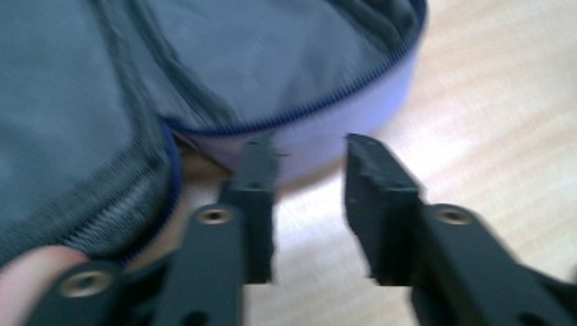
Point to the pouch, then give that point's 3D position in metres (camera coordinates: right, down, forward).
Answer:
(321, 131), at (0.014, -0.014, 0.147)

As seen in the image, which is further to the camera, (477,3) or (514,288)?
(477,3)

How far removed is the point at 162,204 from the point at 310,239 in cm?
6.2

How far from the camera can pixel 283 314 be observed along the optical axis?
128mm

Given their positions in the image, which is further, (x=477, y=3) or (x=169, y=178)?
(x=477, y=3)

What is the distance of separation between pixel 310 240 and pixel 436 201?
0.061 metres

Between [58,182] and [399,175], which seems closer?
[399,175]

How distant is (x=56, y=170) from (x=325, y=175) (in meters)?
0.117

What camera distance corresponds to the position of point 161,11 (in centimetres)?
19.2

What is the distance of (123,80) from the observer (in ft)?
0.547

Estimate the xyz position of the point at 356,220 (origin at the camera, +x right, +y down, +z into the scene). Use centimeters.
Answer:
(1.8, 1.5, 9.4)

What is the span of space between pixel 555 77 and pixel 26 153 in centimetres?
28.0

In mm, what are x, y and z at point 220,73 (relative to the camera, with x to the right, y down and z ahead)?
(-36, -47, 178)

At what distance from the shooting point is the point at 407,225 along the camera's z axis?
0.258 feet

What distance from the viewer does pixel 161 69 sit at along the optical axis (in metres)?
0.178

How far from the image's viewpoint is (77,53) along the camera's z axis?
174 mm

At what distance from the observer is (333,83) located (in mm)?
175

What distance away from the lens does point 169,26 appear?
18.9 cm
